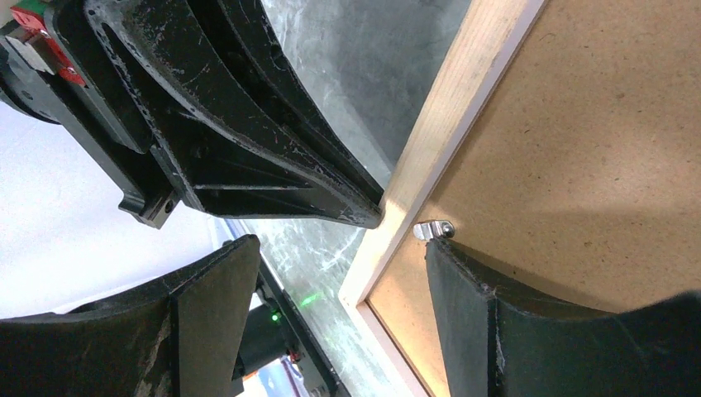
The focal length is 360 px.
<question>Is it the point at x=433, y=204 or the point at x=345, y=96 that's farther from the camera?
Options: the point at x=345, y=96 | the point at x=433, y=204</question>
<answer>the point at x=345, y=96</answer>
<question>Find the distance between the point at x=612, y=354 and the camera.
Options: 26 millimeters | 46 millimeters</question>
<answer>46 millimeters</answer>
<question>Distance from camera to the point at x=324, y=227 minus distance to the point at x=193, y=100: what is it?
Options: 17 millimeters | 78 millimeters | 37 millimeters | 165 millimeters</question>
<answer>165 millimeters</answer>
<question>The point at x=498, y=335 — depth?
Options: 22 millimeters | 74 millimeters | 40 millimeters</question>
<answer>74 millimeters</answer>
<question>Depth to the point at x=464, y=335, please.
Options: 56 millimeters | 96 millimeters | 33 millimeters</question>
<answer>96 millimeters</answer>
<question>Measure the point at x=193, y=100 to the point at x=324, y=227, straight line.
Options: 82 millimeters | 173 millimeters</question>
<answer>173 millimeters</answer>
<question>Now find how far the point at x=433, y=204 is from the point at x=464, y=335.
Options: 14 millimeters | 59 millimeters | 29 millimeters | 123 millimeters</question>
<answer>59 millimeters</answer>
